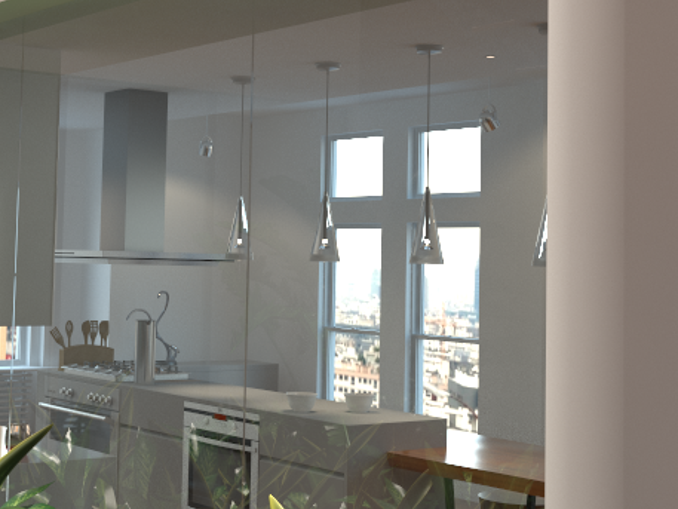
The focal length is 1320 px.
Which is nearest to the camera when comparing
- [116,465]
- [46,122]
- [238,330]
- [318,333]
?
[318,333]

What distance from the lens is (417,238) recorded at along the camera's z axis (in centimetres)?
259

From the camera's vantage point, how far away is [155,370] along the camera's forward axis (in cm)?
332

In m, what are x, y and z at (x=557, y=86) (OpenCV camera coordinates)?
(0.18, -0.14, 1.09)

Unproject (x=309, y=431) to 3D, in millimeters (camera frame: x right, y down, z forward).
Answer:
(-65, 374, 2838)

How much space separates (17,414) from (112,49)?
115 cm

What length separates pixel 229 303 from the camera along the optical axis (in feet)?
10.1

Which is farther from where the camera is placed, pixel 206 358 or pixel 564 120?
pixel 206 358

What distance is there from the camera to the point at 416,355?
8.50 ft

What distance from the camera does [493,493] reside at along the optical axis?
243 centimetres

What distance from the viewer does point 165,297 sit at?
3.29m

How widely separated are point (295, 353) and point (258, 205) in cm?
36

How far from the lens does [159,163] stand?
3.32 meters

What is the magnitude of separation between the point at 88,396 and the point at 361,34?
1.40 metres

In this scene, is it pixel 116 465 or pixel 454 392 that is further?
pixel 116 465

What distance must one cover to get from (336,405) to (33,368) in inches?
54.3

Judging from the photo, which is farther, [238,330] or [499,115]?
[238,330]

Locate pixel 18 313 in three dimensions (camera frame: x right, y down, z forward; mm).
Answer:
(-963, 180, 3914)

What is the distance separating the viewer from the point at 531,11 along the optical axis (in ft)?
7.79

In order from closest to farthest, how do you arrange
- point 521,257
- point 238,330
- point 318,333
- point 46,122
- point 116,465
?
point 521,257
point 318,333
point 238,330
point 116,465
point 46,122

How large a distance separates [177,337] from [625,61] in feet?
7.68

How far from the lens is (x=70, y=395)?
365cm

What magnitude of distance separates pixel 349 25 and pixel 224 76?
46 centimetres
